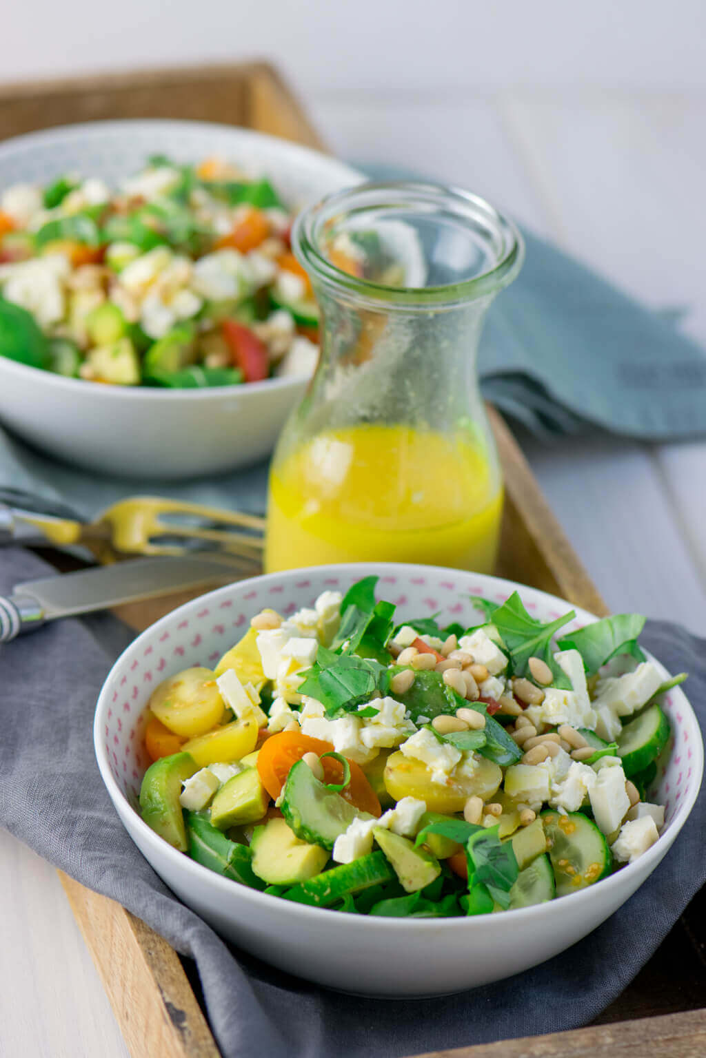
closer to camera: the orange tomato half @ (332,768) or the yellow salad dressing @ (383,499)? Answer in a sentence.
Comparing the orange tomato half @ (332,768) with the yellow salad dressing @ (383,499), the nearer to the camera is the orange tomato half.
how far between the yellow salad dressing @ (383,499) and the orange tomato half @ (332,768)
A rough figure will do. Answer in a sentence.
As the crow flies, the yellow salad dressing @ (383,499) to the orange tomato half @ (332,768) is 4in.
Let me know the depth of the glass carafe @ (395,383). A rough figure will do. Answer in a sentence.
The distance from the camera to the glass carafe @ (395,383) is 21in.
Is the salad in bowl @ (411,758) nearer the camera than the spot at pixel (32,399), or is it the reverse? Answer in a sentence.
Comparing how far the salad in bowl @ (411,758) and the spot at pixel (32,399) are from the camera, the nearer is the salad in bowl @ (411,758).
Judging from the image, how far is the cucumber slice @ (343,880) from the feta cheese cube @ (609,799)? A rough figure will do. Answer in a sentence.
The direct distance between the cucumber slice @ (343,880) and the feta cheese cube @ (609,799) works out to 3in.
